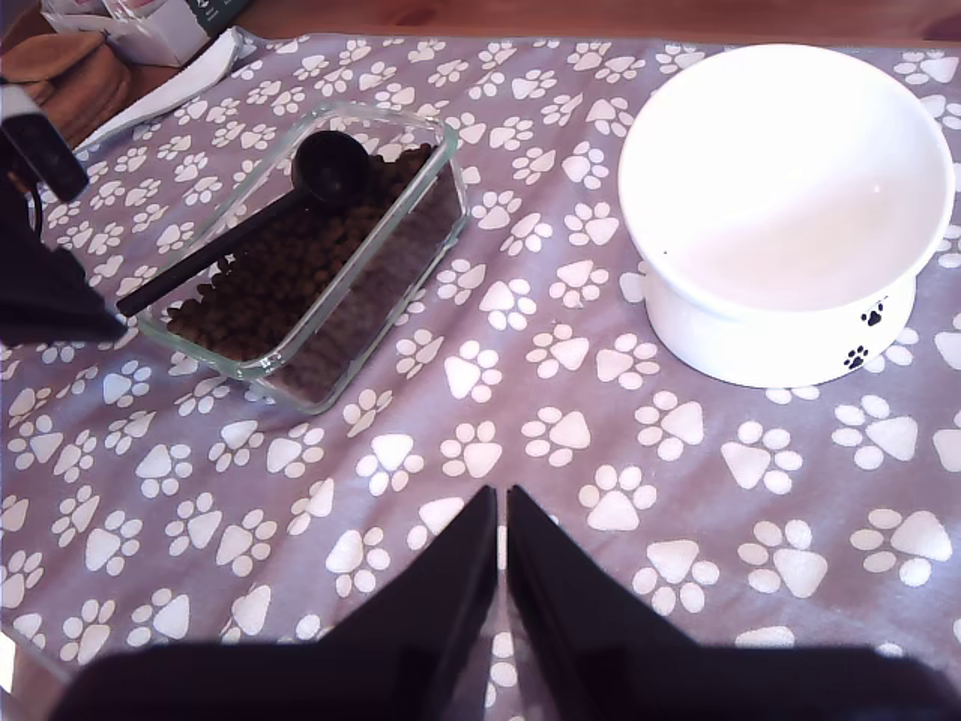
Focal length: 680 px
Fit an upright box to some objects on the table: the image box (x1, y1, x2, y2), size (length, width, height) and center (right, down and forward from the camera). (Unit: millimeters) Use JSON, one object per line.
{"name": "white ceramic bowl", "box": [619, 45, 955, 388], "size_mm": [124, 121, 88], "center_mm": [131, -60, 300]}

